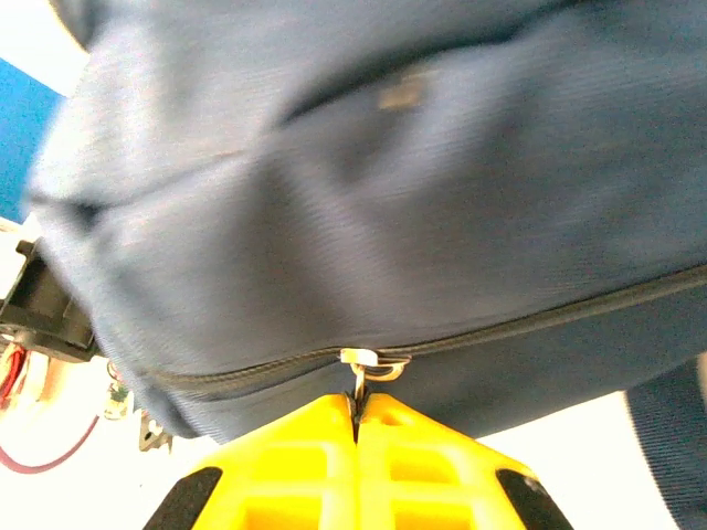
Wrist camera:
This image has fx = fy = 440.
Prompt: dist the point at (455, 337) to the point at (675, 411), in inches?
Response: The actual distance between the point at (455, 337) and the point at (675, 411) is close to 4.4 in.

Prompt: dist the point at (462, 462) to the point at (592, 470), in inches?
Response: The actual distance between the point at (462, 462) and the point at (592, 470) is close to 5.0 in.

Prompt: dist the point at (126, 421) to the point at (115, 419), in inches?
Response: The actual distance between the point at (126, 421) and the point at (115, 419) is close to 0.6 in.

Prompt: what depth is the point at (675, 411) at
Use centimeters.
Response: Looking through the camera, the point at (675, 411) is about 14.5 cm away.

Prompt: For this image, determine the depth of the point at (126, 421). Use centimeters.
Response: Relative to the camera, the point at (126, 421) sits at a depth of 42.6 cm.

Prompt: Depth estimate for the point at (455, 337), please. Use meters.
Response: In camera coordinates, the point at (455, 337) has a depth of 0.087 m.

